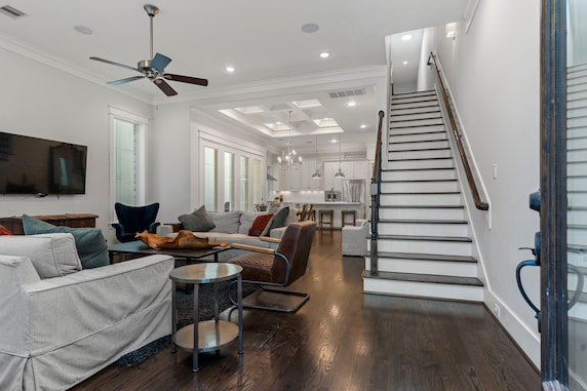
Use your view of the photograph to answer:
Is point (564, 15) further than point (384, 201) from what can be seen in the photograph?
No

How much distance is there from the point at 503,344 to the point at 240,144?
8255mm

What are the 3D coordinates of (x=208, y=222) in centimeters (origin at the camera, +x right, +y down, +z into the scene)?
(-160, 50, 609)

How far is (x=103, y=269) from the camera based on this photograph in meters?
2.11

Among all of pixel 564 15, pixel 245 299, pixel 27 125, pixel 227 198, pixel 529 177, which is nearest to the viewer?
pixel 564 15

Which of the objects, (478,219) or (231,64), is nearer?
(478,219)

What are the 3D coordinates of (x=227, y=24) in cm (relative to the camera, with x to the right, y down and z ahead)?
(-85, -220, 411)

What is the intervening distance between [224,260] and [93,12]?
12.3 feet

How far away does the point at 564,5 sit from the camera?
2.79 feet

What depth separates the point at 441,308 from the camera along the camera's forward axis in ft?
10.7

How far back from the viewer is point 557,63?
0.86m

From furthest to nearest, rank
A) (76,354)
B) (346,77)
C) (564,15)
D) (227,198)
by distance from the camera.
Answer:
(227,198) > (346,77) > (76,354) > (564,15)

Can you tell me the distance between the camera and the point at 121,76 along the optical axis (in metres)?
5.75

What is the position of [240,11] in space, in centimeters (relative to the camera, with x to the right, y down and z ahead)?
(-63, -220, 382)

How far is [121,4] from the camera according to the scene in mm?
3613

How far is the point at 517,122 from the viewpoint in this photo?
2446 mm

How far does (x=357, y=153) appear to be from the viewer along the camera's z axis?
12.0m

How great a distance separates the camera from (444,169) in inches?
202

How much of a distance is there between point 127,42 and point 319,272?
4.28m

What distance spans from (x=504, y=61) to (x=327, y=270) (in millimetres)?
3342

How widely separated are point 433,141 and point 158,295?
5296mm

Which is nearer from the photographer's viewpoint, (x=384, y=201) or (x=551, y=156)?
(x=551, y=156)

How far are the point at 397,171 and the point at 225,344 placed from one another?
411cm
